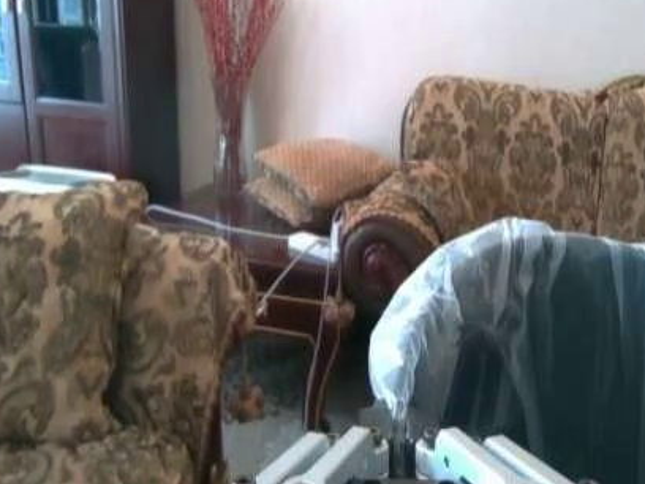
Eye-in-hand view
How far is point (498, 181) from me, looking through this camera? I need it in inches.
73.3in.

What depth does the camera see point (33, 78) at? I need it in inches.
87.3in.

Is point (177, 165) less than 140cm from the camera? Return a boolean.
False

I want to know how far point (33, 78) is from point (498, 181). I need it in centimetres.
189.1cm.

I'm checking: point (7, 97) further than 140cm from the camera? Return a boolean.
True

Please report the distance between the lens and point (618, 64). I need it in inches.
78.4in.

